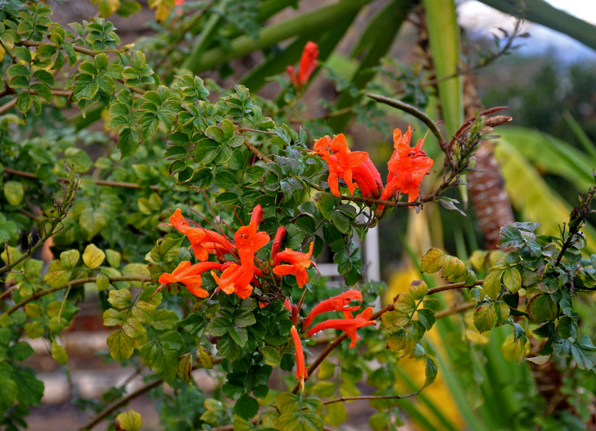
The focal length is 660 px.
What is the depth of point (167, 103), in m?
0.452
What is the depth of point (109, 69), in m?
0.477
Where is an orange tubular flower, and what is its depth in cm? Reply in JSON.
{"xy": [406, 167], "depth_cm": 41.4}
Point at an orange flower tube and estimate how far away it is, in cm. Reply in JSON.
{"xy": [346, 325], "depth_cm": 45.9}
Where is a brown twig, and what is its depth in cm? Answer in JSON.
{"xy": [374, 317], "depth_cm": 46.8}
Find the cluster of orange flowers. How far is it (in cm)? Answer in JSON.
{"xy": [255, 268], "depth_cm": 40.1}
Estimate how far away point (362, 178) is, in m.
0.427
